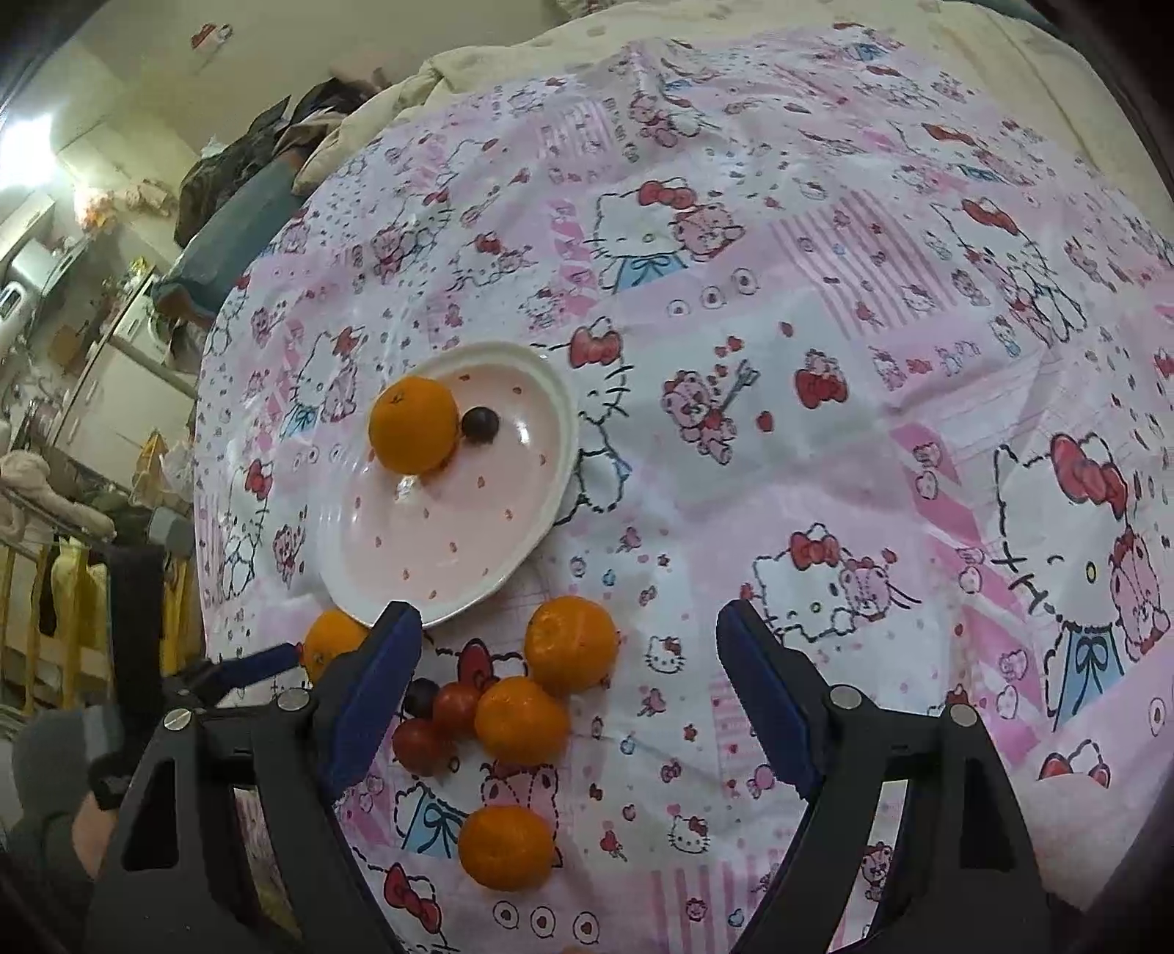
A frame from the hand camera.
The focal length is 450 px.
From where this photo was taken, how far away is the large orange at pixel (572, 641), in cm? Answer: 18.3
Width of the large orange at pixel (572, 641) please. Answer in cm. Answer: 4.1
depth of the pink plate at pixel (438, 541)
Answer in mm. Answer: 270
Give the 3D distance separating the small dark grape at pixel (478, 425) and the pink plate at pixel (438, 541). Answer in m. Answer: 0.078
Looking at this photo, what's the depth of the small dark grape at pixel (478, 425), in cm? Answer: 28.5
